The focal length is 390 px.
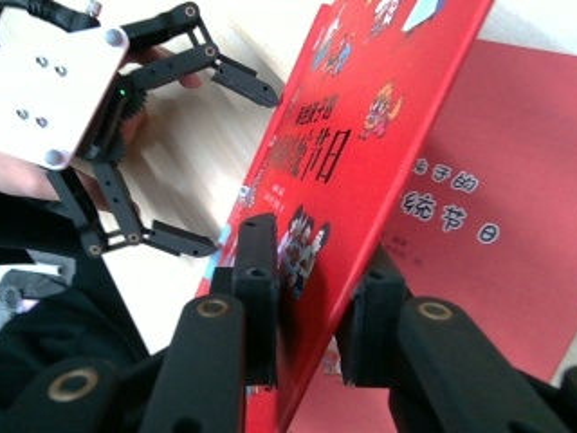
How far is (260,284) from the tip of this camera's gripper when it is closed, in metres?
0.039

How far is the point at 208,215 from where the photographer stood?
0.256 metres

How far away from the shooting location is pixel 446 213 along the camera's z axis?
0.643 feet

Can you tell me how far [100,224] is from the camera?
21.3 cm

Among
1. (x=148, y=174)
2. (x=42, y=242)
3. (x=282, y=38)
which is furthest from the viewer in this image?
(x=42, y=242)

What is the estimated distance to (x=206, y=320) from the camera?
0.067 metres

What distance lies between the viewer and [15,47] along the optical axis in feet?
0.453

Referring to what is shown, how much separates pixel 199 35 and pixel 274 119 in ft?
0.317

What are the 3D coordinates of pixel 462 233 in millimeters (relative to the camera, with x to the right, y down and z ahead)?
(83, 8, 193)

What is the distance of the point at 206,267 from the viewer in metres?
0.246

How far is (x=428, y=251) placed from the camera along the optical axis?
198 millimetres

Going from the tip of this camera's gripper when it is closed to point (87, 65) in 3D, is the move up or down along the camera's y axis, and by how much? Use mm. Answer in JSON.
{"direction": "up", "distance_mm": 65}

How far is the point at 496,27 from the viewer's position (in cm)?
19.6

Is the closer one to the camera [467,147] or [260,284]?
[260,284]

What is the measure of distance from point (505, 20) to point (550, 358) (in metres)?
0.156

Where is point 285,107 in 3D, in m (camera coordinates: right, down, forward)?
(-0.002, -0.063, 0.228)

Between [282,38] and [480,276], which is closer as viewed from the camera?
[480,276]

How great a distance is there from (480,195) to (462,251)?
0.028 m

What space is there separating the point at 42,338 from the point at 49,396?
386 millimetres

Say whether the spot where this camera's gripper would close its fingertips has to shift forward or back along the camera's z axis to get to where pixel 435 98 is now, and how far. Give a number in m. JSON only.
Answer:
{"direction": "back", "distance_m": 0.043}

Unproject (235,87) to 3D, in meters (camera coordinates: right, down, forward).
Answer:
(-0.032, -0.076, 0.228)

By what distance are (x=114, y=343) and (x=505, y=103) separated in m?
0.358

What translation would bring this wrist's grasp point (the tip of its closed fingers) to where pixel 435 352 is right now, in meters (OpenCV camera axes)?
(0.020, 0.014, -0.053)

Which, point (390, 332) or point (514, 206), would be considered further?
point (514, 206)

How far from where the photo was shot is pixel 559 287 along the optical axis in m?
0.175

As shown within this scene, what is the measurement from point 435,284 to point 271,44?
174 mm

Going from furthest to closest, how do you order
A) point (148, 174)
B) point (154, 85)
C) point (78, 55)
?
1. point (148, 174)
2. point (154, 85)
3. point (78, 55)
